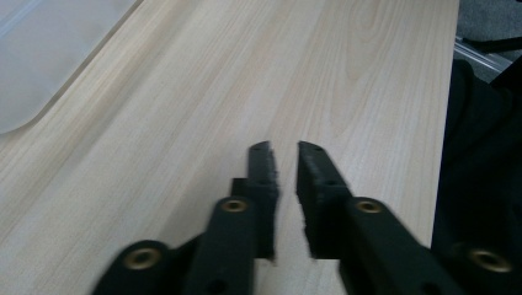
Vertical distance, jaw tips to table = 1.2 in
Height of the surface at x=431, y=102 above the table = 0.0 in
